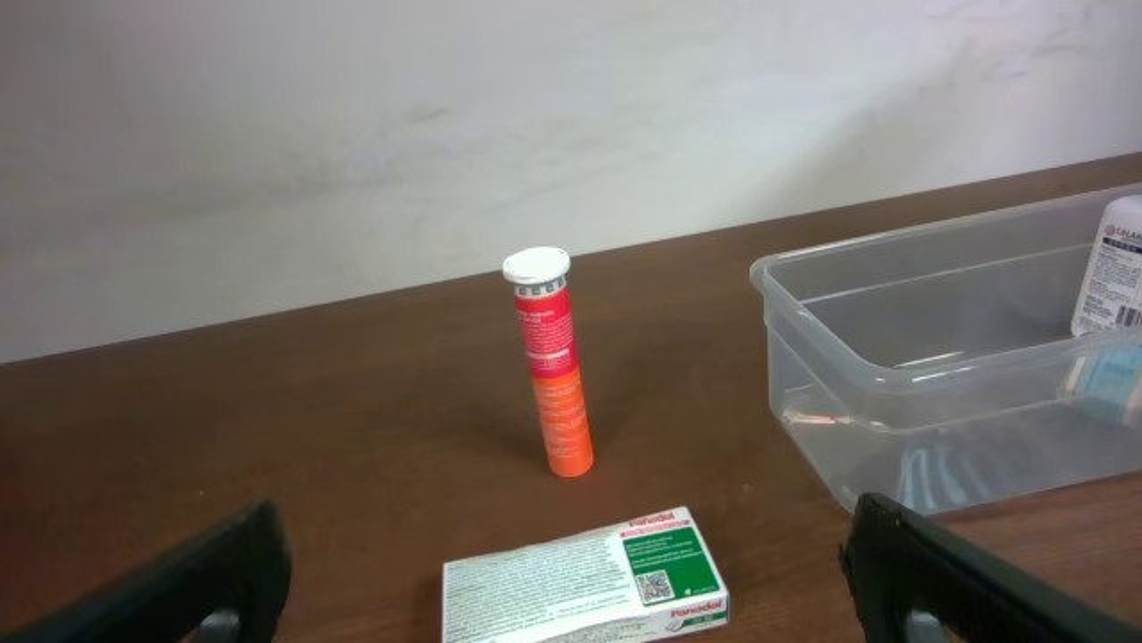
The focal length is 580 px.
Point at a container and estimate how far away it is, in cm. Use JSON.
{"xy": [925, 349], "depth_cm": 38.8}
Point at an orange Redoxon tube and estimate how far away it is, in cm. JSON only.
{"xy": [537, 267], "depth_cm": 28.6}
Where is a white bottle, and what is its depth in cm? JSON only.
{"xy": [1108, 309], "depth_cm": 35.5}
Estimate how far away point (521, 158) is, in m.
0.582
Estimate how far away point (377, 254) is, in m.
0.606
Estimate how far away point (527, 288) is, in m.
0.281
